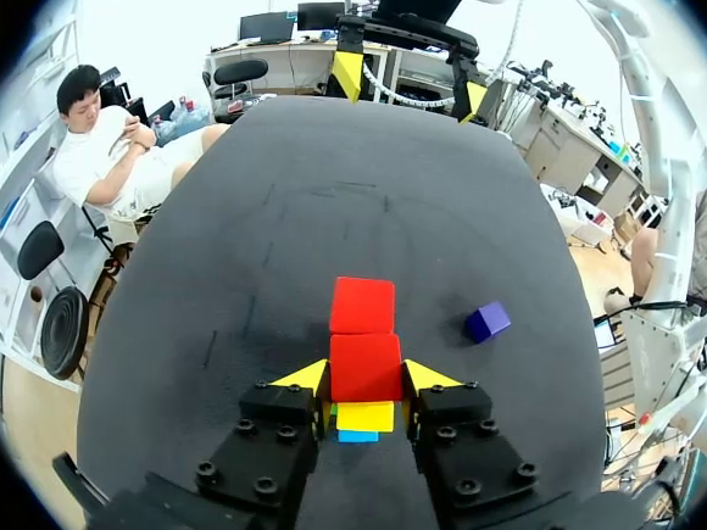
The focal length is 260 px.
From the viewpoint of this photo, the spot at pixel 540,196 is 411 millimeters away.
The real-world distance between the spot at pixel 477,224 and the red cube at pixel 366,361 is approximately 309 millimeters.
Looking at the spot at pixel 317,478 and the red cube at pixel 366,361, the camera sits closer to the red cube at pixel 366,361.
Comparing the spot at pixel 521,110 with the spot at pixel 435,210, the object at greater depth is the spot at pixel 521,110.
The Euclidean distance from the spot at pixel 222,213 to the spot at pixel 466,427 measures 350 millimeters.
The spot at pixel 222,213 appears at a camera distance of 313 millimeters.
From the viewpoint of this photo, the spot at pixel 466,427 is 60 millimeters away.
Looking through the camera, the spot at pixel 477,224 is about 339 millimeters away.
